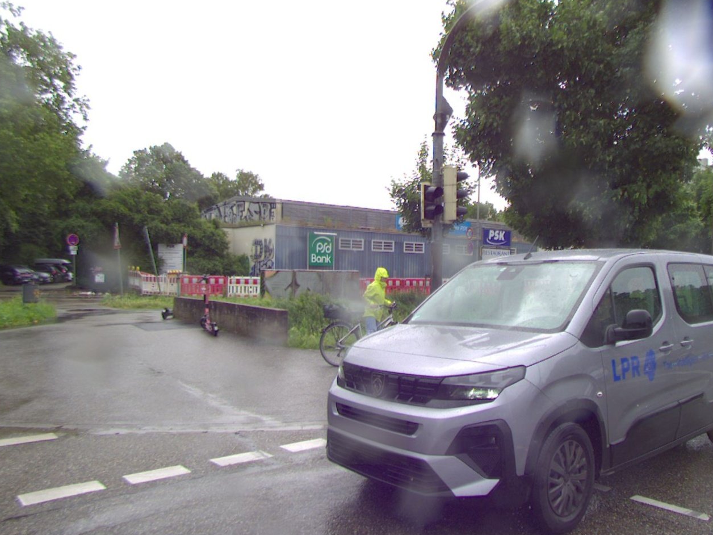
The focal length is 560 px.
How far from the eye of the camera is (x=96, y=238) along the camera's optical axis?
32622 millimetres

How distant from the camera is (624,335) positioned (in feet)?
12.7

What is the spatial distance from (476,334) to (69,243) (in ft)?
108

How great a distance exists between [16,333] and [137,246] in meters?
22.5

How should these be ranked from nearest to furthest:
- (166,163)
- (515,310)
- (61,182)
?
(515,310)
(61,182)
(166,163)

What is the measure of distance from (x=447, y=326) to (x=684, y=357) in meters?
1.92

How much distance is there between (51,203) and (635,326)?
117ft

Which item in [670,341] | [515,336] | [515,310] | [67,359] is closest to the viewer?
[515,336]

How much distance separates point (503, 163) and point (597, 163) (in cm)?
230

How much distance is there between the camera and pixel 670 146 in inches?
527

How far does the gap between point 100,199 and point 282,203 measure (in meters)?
11.3

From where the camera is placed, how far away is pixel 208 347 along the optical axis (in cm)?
1052

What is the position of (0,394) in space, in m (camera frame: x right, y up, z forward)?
(-4.45, -1.53, 7.18)

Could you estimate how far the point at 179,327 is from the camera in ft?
42.4

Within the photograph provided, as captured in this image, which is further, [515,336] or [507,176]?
[507,176]

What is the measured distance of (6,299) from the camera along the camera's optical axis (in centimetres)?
1744

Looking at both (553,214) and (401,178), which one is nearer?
(553,214)

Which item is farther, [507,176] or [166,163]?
[166,163]

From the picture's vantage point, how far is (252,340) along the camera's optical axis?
37.1 ft

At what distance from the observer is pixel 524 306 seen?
570 cm

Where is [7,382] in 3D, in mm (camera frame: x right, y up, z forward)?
(-4745, -1509, 7810)

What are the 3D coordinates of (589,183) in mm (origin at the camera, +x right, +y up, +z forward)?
(5946, 2053, 14208)

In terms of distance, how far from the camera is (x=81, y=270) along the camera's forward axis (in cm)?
3444
